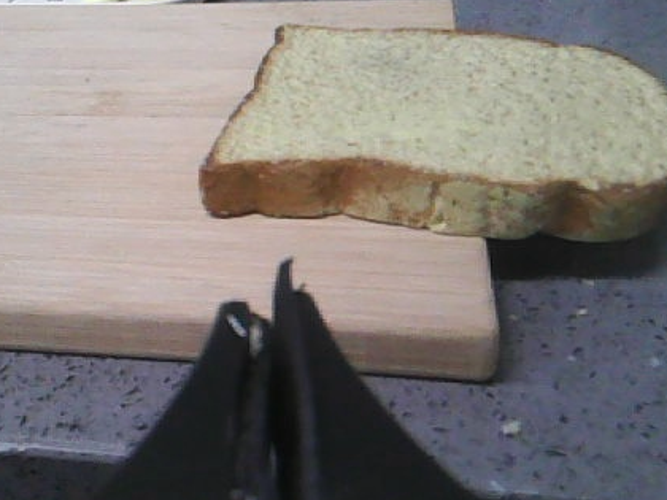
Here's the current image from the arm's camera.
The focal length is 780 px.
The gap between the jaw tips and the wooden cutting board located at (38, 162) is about 18 cm.
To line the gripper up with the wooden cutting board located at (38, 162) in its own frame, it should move 8 cm to the left and 3 cm down.
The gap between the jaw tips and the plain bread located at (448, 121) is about 15 cm.
